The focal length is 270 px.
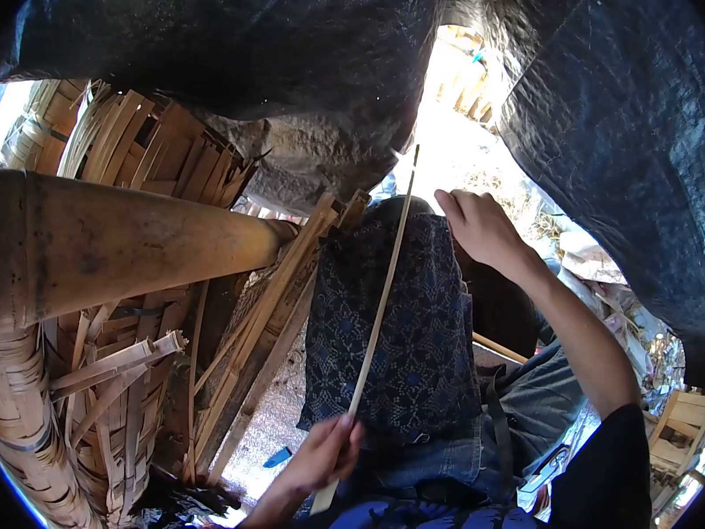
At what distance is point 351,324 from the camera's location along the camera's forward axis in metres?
0.346

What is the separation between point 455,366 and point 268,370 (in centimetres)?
33.2

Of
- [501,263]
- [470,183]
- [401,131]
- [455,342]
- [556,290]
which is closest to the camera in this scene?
[556,290]

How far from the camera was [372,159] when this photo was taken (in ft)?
1.588

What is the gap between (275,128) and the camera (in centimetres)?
55.3

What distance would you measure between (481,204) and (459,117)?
0.933 m

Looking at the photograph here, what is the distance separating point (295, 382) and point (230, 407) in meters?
0.166

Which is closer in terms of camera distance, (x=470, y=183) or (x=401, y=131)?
(x=401, y=131)

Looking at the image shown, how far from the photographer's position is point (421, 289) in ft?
1.165

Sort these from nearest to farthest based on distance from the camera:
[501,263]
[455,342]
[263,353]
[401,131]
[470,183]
[501,263] < [455,342] < [401,131] < [263,353] < [470,183]

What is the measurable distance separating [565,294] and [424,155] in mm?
888

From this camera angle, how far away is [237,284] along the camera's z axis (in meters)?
0.508

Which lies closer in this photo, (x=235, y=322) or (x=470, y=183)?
(x=235, y=322)

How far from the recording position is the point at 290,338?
0.464m

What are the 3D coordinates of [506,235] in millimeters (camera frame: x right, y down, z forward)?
(178, -32, 277)

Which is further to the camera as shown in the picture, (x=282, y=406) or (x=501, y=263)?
(x=282, y=406)

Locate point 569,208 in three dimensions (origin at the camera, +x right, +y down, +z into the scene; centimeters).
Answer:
(51.8, -12.8, 48.2)

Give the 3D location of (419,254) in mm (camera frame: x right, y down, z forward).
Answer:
(94, -14, 371)

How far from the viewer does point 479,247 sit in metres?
0.290

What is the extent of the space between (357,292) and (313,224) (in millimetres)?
143

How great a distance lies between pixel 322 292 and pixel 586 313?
1.122 ft

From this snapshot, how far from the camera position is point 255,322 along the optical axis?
45.9cm

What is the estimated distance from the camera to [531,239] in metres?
0.972
